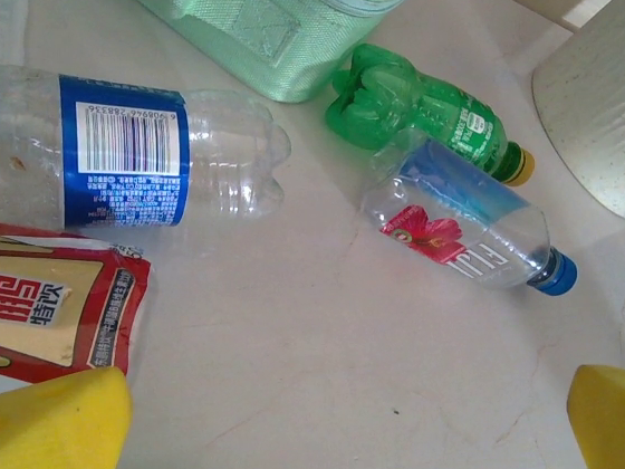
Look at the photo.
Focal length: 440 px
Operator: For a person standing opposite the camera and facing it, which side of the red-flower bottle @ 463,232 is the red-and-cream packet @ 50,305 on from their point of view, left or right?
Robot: right
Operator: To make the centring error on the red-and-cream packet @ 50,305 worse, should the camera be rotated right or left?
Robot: right
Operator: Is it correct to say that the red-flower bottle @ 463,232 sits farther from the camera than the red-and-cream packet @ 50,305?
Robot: yes
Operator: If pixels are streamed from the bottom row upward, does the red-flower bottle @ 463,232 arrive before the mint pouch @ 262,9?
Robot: yes
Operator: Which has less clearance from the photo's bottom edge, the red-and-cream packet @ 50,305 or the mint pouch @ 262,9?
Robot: the red-and-cream packet
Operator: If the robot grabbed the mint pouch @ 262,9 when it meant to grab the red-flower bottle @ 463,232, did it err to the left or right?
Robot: left
